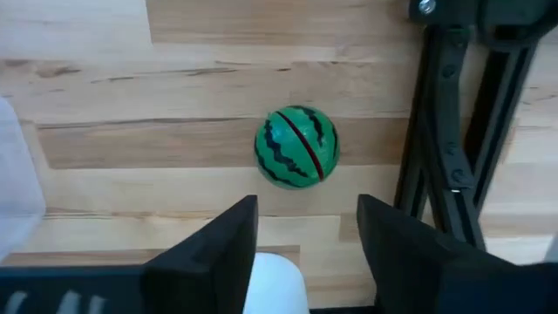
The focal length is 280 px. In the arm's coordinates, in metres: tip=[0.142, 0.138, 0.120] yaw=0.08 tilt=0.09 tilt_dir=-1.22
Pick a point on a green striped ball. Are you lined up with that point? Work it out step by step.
Green striped ball: pixel (296, 146)
Where the gripper would land: (298, 135)
Gap right in the image ≈ -0.001 m
Gap up in the image ≈ -0.006 m
Image right, in the arm's axes = (cos(yaw), sin(yaw)) = (cos(0.08), sin(0.08)) = (0.997, 0.080)
Image up, in the arm's axes = (-sin(yaw), cos(yaw)) = (-0.080, 0.997)
Move = gap right × image right + gap up × image up = -0.001 × (0.997, 0.080) + (-0.006) × (-0.080, 0.997) = (-0.001, -0.006) m
Goal = tip + move = (0.142, 0.138) + (-0.001, -0.006) = (0.141, 0.132) m
Distance to move = √((-0.001)² + (-0.006)²) = 0.006 m
Lined up (within 0.02 m)? 0.006 < 0.02, so yes
